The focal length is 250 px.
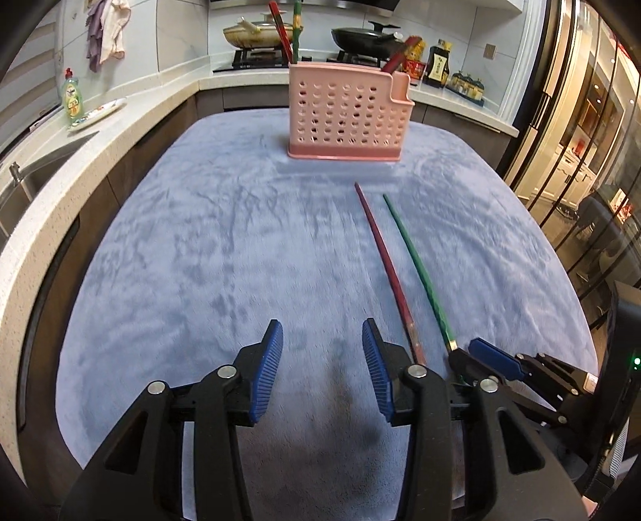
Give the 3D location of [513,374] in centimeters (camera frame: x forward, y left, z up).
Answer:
(12.9, -14.6, -8.7)

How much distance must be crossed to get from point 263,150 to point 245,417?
1.234 feet

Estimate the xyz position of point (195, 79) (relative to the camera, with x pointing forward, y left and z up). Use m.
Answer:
(0.547, 0.398, 0.573)

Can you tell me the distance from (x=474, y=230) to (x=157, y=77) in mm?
934

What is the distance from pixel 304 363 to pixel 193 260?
5.61 inches

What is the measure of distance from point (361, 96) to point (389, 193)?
5.59 inches

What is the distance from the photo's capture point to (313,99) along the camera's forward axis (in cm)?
27.7

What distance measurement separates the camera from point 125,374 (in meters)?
0.137

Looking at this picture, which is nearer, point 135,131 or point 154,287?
point 154,287

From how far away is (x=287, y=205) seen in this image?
10.81 inches

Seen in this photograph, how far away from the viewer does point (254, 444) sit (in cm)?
12.7

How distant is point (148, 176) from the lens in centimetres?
30.5

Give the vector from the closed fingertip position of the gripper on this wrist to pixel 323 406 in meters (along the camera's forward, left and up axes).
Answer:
(0.019, -0.002, -0.068)

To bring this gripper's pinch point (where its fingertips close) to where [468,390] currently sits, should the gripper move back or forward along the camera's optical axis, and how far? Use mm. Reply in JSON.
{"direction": "back", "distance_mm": 62}

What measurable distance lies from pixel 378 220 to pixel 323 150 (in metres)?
0.151

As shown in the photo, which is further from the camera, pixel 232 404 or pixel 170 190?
pixel 170 190

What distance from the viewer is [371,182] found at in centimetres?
31.9

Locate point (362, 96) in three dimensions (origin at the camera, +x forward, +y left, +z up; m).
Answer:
(0.277, -0.056, 0.220)

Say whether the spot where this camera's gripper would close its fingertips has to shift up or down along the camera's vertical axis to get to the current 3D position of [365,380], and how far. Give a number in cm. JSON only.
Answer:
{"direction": "down", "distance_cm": 5.4}

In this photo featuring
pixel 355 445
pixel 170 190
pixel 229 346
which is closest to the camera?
pixel 355 445

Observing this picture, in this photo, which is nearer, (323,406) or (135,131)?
(323,406)

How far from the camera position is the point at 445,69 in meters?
0.850

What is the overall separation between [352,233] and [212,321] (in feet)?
0.530

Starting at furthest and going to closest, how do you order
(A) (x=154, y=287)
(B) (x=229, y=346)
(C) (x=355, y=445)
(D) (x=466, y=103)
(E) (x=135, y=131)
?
(D) (x=466, y=103), (E) (x=135, y=131), (A) (x=154, y=287), (B) (x=229, y=346), (C) (x=355, y=445)

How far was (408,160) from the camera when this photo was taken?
0.377 metres

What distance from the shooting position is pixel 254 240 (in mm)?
238

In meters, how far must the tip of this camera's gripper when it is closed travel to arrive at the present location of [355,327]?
0.069
